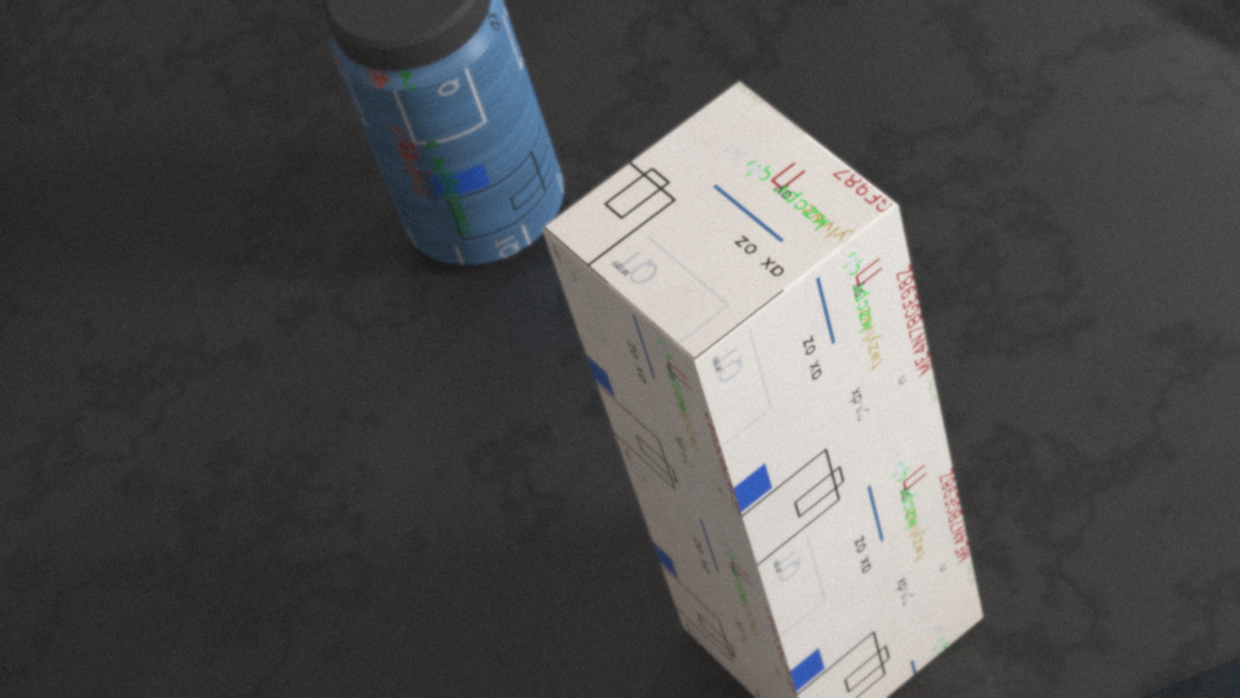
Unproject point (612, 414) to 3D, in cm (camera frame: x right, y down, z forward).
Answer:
(-0.2, 1.9, 87.3)

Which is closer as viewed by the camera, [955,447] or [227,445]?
[955,447]

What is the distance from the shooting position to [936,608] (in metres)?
0.926

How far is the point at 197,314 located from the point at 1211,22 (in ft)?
1.269

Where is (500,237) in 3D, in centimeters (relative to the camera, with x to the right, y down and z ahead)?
(-4.3, -4.0, 106.7)

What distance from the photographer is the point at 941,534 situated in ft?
2.959

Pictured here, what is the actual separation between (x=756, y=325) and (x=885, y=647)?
17.8 cm

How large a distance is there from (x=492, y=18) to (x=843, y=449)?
24.7 cm

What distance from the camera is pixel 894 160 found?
1073 mm

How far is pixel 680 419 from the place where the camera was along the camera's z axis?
0.816m

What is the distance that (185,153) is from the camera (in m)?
1.150

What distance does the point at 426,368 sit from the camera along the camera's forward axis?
3.475 ft

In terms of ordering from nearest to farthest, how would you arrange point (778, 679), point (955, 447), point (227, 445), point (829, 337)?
point (829, 337) → point (778, 679) → point (955, 447) → point (227, 445)

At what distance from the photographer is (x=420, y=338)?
1.068m

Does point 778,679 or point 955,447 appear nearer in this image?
point 778,679

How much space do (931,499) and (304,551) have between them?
0.244 m

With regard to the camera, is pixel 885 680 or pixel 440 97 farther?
pixel 440 97

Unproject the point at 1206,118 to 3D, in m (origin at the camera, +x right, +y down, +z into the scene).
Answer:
(0.208, -0.082, 1.055)

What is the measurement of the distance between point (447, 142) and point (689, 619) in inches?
7.53

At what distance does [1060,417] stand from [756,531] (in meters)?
0.191

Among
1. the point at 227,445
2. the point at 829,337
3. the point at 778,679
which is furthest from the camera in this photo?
the point at 227,445

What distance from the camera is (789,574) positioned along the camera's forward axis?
0.860 m

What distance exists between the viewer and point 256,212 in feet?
3.684
